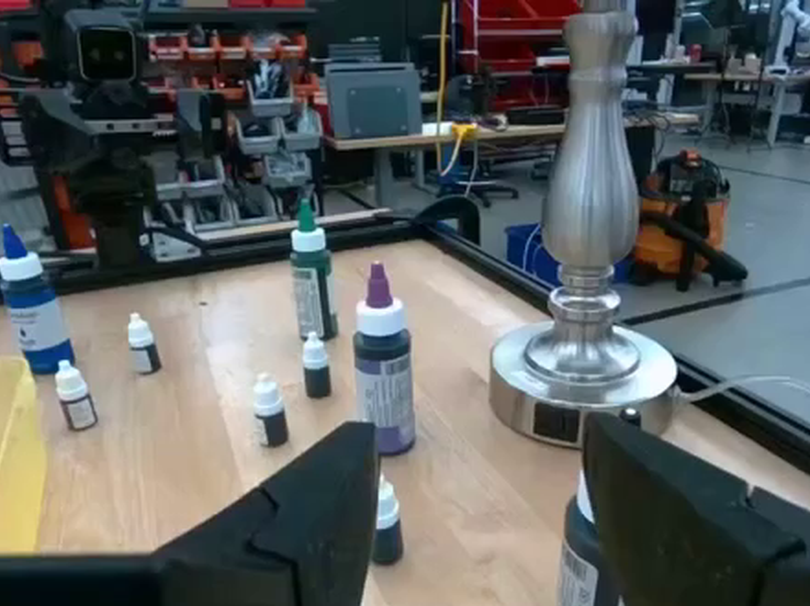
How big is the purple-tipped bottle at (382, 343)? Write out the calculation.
Physical span ≈ 11.8 cm
Edges: (378, 263), (388, 454)
Apparent span = √((388 - 378)² + (454 - 263)²) = 191 px
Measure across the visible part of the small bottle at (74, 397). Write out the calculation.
Physical span ≈ 4.8 cm
Edges: (63, 361), (84, 428)
Apparent span = √((84 - 63)² + (428 - 361)²) = 70 px
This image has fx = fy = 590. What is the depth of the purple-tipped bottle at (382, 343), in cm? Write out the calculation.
Depth = focal length · physical span / apparent span = 590 · 11.8 / 191 = 36.5 cm
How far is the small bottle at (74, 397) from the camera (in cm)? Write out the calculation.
Depth = focal length · physical span / apparent span = 590 · 4.8 / 70 = 40.5 cm
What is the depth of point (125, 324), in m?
0.57
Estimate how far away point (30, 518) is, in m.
0.30
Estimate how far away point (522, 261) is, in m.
2.81
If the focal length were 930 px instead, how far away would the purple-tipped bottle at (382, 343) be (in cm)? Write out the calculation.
Depth = focal length · physical span / apparent span = 930 · 11.8 / 191 = 57.5 cm
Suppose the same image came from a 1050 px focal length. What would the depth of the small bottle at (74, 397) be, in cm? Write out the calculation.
Depth = focal length · physical span / apparent span = 1050 · 4.8 / 70 = 72.0 cm
